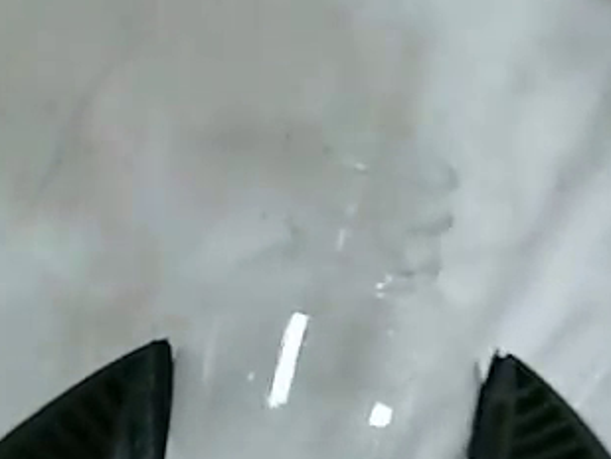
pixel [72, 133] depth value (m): 0.131
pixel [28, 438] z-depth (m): 0.108
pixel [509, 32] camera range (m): 0.130
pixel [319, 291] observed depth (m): 0.142
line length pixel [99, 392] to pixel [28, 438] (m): 0.015
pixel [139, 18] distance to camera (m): 0.126
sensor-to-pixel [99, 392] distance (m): 0.121
